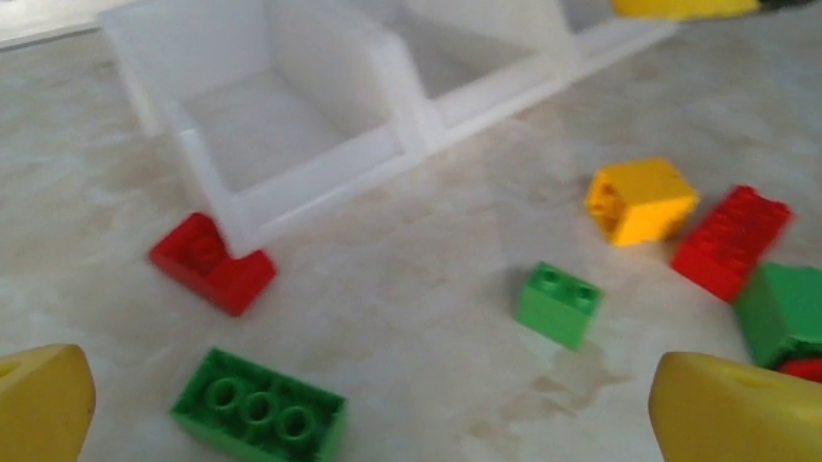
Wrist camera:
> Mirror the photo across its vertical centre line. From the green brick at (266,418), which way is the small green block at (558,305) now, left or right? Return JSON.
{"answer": "left"}
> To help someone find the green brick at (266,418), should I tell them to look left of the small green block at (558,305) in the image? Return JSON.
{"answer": "yes"}
